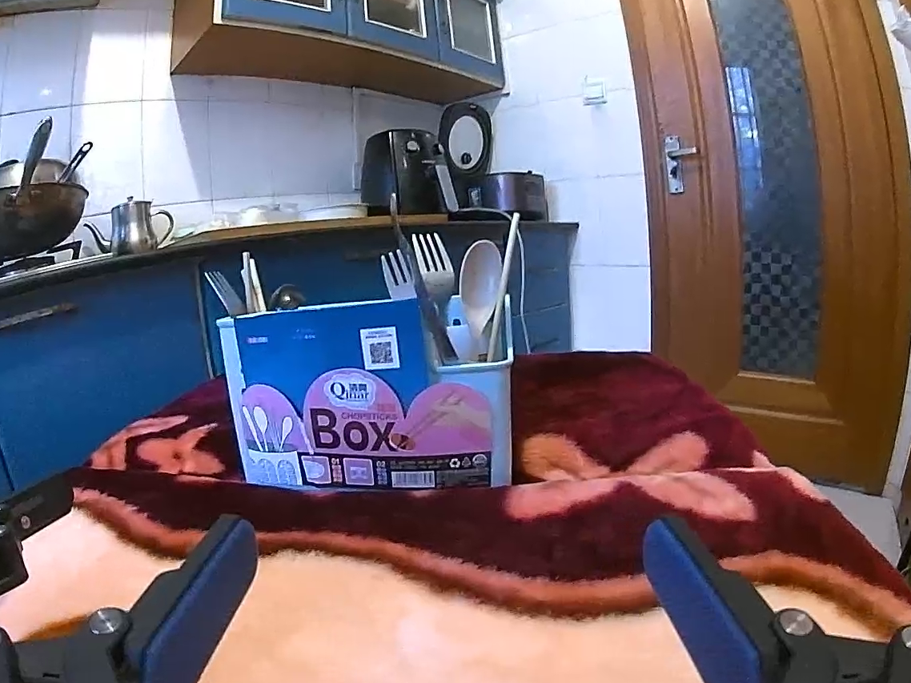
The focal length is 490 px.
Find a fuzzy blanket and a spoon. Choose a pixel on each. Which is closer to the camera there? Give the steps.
Fuzzy blanket: pixel (439, 676), depth ≈ 15.3 cm
Spoon: pixel (479, 271), depth ≈ 31.9 cm
Comparison: 15.3 < 31.9
Closer to the camera: fuzzy blanket
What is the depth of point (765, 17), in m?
0.920
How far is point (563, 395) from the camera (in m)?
0.442
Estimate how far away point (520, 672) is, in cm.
15.2
